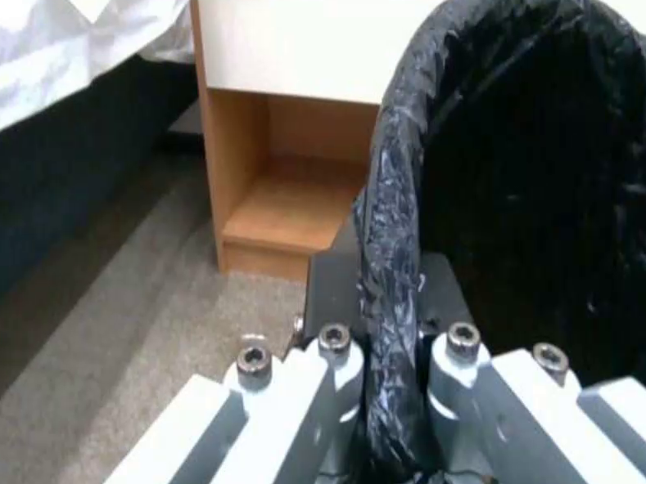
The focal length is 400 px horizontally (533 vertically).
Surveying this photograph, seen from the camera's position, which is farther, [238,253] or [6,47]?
[238,253]

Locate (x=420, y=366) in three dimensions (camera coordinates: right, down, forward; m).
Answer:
(0.024, 0.023, 0.096)

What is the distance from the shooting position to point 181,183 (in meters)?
1.015

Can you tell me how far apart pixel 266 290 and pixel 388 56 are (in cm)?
38.1

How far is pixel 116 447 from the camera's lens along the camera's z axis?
1.781ft

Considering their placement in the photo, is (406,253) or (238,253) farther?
(238,253)

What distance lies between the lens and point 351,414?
0.091 metres

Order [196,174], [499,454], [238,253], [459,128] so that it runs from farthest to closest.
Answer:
1. [196,174]
2. [238,253]
3. [459,128]
4. [499,454]

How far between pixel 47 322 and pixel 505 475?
79.9cm

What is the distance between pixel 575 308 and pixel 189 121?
1.076 meters

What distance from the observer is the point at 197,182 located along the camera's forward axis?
3.337 ft

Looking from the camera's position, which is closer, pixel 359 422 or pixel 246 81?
pixel 359 422

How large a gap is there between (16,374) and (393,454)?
72.9 centimetres

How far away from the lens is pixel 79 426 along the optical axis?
0.564 m

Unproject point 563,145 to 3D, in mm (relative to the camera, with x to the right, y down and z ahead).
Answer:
(117, -35, 190)

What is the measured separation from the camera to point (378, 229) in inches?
4.06

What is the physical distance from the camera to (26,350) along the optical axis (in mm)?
650

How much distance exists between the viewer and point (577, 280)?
0.692ft

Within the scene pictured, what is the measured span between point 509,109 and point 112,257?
32.11 inches

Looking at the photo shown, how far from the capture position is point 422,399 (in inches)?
3.69

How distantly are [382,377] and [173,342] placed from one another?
640mm

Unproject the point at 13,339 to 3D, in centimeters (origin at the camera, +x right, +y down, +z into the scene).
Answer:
(-50.8, 12.1, 66.5)

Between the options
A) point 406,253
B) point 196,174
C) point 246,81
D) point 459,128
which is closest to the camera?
point 406,253
